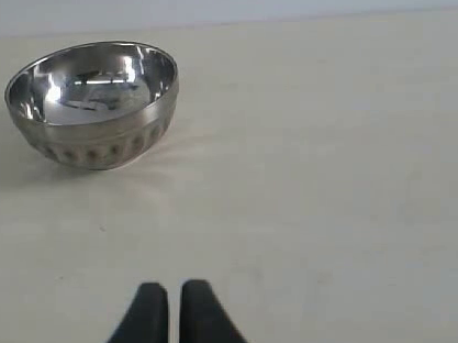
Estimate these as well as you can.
Q: Does the steel bowl located at <90, 104> appear on the left or right relative to the tool tip?
A: left
Q: Along the approach axis only, how far from the fingertips to the steel bowl located at <90, 104>? Use cm. Digits only.
A: 36.8
